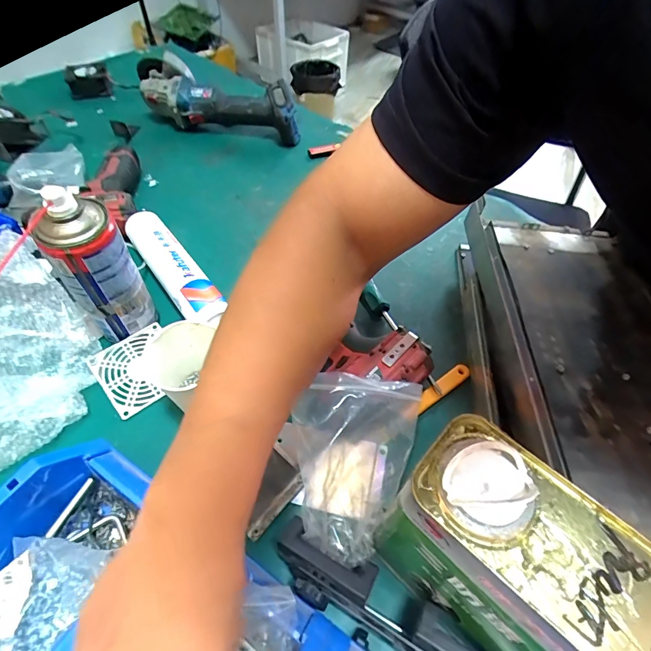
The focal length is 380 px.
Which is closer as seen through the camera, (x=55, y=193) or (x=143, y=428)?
(x=55, y=193)

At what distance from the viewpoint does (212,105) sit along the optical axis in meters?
0.720

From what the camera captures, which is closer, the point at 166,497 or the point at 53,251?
the point at 166,497

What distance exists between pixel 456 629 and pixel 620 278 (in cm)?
43.5

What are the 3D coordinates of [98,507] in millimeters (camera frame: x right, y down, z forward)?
(-196, 158, 333)

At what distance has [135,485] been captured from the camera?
327 millimetres

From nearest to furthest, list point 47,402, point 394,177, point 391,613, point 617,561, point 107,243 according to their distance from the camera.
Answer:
1. point 617,561
2. point 394,177
3. point 391,613
4. point 107,243
5. point 47,402

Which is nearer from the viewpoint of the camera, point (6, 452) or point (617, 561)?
point (617, 561)

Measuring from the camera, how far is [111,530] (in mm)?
323

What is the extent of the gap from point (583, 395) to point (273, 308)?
32.2 centimetres

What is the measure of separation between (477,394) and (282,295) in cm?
27.4

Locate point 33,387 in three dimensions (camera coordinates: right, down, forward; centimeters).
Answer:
(-29.3, 6.2, 38.7)

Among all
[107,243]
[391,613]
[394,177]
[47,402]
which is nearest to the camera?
[394,177]

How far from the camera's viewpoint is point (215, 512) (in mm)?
192

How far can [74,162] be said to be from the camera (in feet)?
2.111

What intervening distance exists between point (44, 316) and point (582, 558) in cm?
48.9

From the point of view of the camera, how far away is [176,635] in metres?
0.174

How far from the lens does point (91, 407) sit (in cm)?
39.0

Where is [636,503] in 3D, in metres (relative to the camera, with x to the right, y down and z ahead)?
(0.250, 0.143, 0.309)

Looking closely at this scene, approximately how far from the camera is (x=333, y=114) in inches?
101.93

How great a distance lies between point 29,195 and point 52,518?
1.620 ft

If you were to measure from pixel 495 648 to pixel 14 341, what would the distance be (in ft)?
1.583

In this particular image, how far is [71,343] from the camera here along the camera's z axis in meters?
0.407
